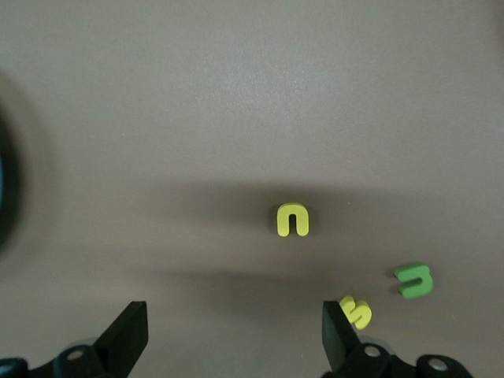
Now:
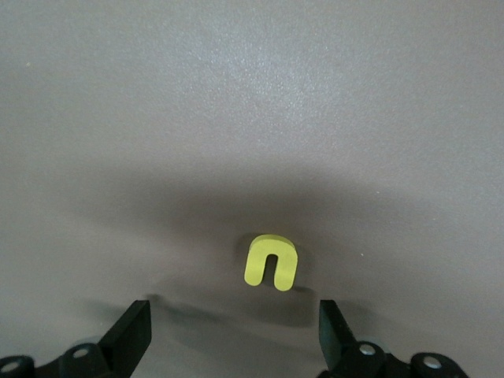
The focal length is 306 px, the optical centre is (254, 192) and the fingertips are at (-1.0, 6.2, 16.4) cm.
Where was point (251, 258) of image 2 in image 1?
[279, 219]
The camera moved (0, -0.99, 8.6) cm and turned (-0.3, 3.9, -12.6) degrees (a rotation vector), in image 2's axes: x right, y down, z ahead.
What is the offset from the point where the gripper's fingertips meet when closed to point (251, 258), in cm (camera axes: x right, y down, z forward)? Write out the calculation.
Same point in image 1: (279, 219)
Lens distortion: small
With the camera's turn undone = (279, 219) rotated by (0.3, -3.9, 12.6) degrees = (252, 220)
Disparity in y = 220 − 258 = -38 px
Pixels from centre = 220 − 192 = 28 px
Depth = (focal length × move down − pixels from centre × move ahead) ÷ disparity = (306 × (-0.99) − 28 × 8.6) ÷ (-38) = (-302.94 − 240.8) ÷ (-38) = -543.74 ÷ (-38) = 14.3 cm
Right of the camera = (x − centre x) × depth ÷ focal length = (251 − 254) × 14.3 ÷ 306 = -0.1 cm
Down from the camera = (y − centre y) × depth ÷ focal length = (258 − 192) × 14.3 ÷ 306 = 3.1 cm
From the fingertips = (right, down, depth) − fingertips = (-0.1, 3.1, 14.3) − (-1.0, 6.2, 16.4) = (0.9, -3.1, -2.1) cm
Between the fingers? no
